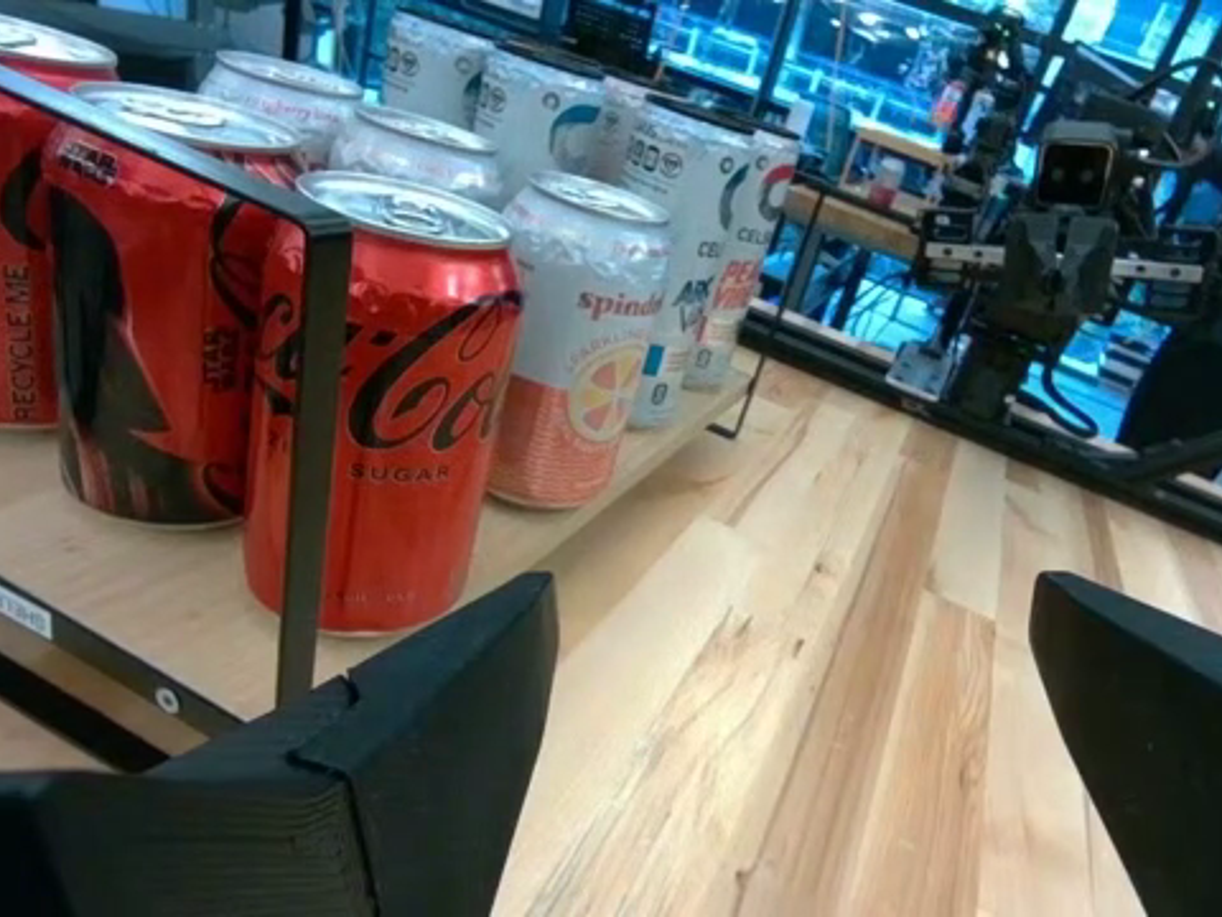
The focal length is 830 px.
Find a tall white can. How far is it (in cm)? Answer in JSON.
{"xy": [540, 100], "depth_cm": 37.5}
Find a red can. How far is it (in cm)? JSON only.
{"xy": [434, 306], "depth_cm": 19.9}
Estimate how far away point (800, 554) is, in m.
0.47
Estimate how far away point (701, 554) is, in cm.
43.5
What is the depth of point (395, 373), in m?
0.20
